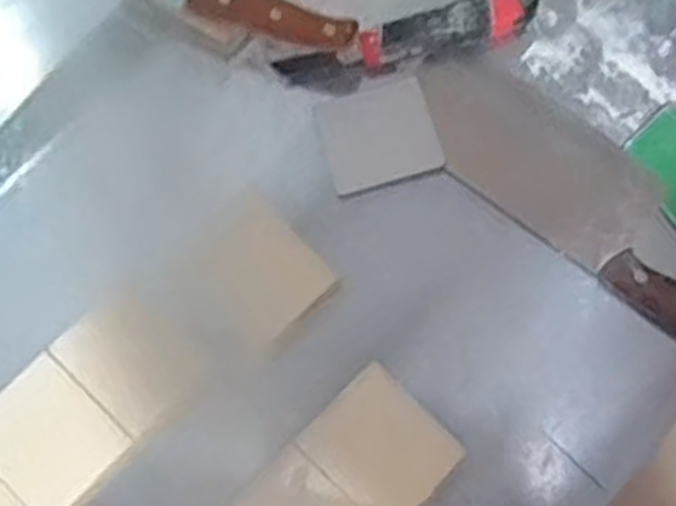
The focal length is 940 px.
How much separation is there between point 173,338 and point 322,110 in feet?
0.663

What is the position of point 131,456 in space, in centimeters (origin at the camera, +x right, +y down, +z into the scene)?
(-13.9, 13.8, 66.3)

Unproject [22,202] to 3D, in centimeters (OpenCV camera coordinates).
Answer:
(-23.5, -3.9, 72.6)

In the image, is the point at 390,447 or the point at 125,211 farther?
the point at 125,211

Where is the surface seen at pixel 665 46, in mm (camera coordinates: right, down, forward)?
(261, -165, 722)

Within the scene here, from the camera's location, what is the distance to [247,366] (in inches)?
26.25

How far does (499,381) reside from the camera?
676 mm

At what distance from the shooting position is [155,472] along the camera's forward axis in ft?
2.174

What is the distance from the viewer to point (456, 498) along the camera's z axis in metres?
0.659

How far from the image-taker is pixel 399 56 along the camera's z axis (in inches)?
27.89

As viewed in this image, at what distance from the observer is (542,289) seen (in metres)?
0.682

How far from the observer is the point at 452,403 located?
67.4 cm

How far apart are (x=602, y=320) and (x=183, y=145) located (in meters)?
0.335

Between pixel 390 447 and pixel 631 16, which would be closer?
pixel 390 447

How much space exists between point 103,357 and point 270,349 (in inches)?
4.50

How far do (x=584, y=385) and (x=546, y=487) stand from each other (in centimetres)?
7.6

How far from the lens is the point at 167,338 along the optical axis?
2.191ft

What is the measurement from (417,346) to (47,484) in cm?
26.5

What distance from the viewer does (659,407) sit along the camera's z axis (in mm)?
670

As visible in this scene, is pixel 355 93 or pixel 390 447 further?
pixel 355 93

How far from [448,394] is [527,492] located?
8.7cm
